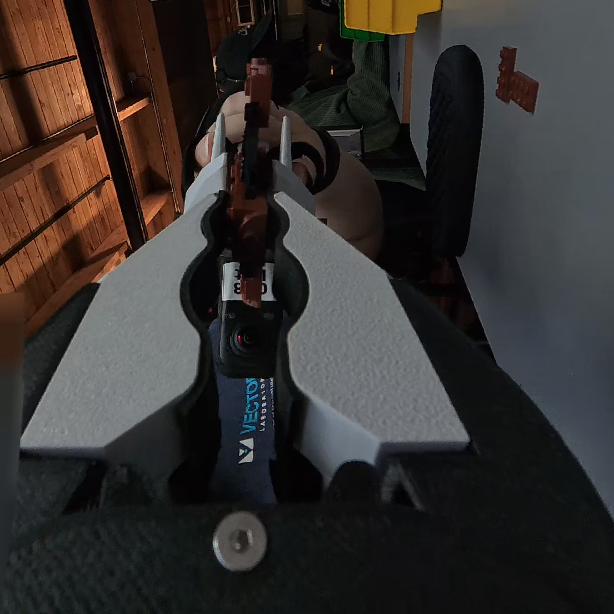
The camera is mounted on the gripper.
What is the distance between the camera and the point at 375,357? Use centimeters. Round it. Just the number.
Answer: 8
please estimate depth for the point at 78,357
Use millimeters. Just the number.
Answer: 75
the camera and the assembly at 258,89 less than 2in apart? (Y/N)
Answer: N
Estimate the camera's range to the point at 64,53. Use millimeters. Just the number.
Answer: 3659
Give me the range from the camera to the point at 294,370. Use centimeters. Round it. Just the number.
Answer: 8
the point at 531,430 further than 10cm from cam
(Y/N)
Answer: N
